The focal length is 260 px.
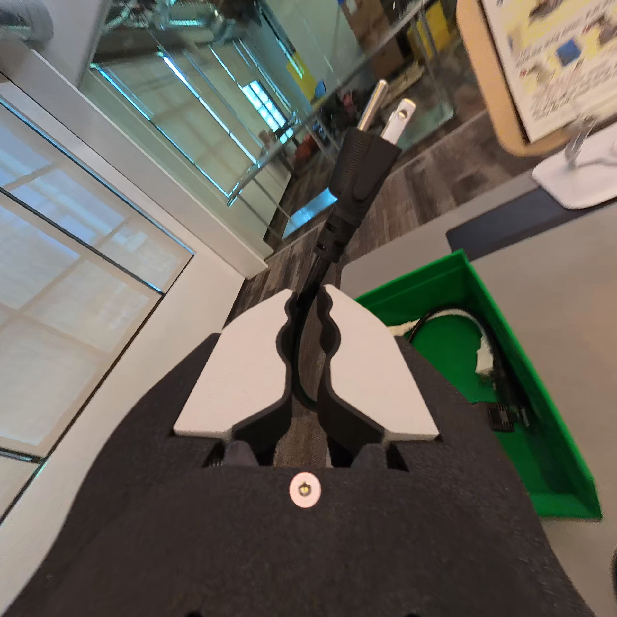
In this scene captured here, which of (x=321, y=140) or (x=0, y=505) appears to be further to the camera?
(x=321, y=140)

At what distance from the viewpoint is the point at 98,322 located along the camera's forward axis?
2202 mm

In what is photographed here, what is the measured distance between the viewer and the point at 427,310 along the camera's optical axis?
1.469ft

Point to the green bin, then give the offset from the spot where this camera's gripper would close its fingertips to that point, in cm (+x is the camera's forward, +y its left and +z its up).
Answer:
(533, 383), offset (9.3, -20.7, -7.7)

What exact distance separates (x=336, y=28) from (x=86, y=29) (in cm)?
400.3

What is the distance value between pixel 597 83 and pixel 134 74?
511.3cm

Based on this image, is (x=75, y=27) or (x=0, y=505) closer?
(x=0, y=505)

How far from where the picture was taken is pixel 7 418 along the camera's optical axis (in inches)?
64.82

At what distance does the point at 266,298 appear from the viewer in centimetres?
287.9

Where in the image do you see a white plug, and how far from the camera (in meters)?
[486, 358], 0.338 meters

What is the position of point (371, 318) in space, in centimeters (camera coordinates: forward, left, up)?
(10.4, -2.5, -0.4)

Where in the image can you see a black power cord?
(297, 350)

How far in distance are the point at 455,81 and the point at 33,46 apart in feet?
13.35

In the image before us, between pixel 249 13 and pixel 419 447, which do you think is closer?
pixel 419 447

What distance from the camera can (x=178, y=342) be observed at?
2596 millimetres

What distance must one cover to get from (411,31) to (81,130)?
5131 millimetres

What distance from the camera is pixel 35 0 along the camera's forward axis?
75.38 inches

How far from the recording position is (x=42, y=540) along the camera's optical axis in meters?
1.54

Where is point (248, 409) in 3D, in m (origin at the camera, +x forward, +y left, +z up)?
(0.068, 0.016, -0.027)

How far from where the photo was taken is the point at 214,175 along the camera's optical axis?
13.157 ft
